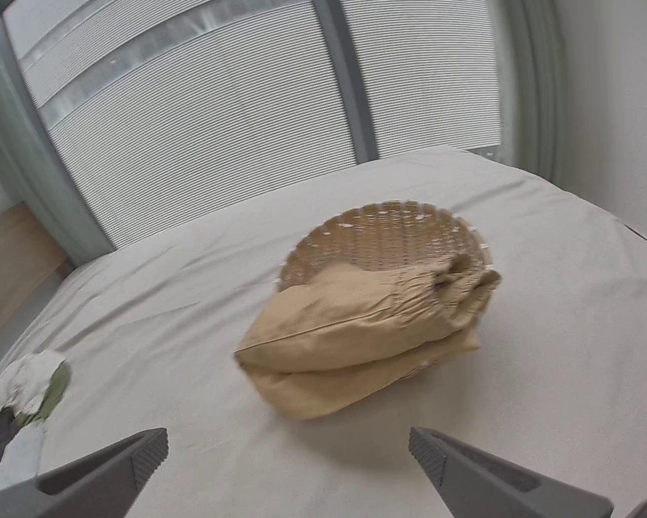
[INFO] depth at the spot at pixel (458, 280): 22.1 cm.
[INFO] the spot at pixel (253, 273) → the spot at pixel (227, 355) length: 20.8 cm.
[INFO] range to the spot at pixel (256, 398): 28.3 cm.
[INFO] the spot at pixel (227, 355) depth: 35.2 cm.
[INFO] the spot at pixel (333, 138) distance to camera: 116.0 cm.
[INFO] deeper of the spot at pixel (253, 273) and the spot at pixel (376, 330): The spot at pixel (253, 273).
